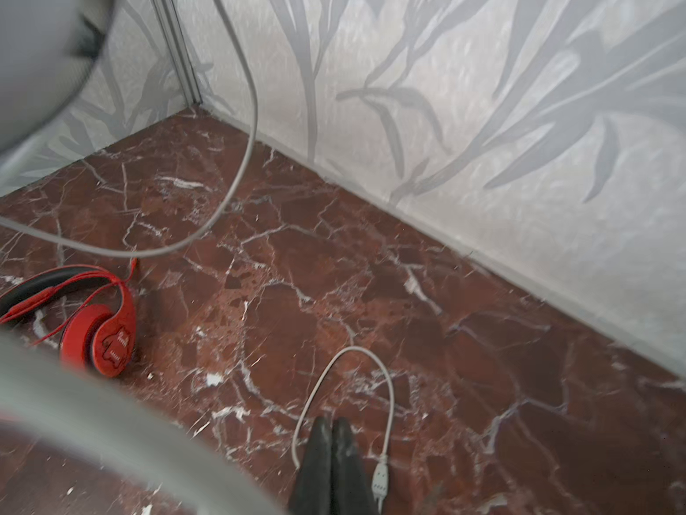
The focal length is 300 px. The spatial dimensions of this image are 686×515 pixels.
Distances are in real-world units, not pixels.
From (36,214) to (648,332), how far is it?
0.97 m

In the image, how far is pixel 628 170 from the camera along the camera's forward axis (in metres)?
0.35

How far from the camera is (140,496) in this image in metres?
0.28

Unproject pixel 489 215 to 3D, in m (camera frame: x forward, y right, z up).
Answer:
(0.473, 0.223, 0.060)

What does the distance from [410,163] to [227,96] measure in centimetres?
47.9

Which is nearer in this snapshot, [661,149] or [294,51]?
[661,149]

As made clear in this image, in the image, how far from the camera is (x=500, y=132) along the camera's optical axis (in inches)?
15.72

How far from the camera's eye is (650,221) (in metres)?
0.36

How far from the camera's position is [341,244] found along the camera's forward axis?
0.49 meters

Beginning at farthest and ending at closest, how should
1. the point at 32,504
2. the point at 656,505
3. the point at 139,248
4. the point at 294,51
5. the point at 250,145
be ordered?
1. the point at 250,145
2. the point at 294,51
3. the point at 139,248
4. the point at 656,505
5. the point at 32,504

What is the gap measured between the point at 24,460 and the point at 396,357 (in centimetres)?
42.1

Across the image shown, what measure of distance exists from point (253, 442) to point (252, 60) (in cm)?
62.2

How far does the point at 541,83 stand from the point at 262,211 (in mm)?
419

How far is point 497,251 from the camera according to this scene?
0.50 meters

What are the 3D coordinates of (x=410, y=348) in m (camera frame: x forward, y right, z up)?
(0.393, 0.086, -0.111)

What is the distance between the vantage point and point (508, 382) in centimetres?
37.6

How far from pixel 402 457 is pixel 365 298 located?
7.25 inches

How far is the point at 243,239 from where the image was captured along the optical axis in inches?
19.05

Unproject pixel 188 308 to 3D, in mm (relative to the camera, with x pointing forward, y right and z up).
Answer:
(406, -217, -67)

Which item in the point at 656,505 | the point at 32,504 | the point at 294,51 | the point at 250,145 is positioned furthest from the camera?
the point at 250,145

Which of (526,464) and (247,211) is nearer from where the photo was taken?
(526,464)

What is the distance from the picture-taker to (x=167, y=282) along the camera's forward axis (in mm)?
429
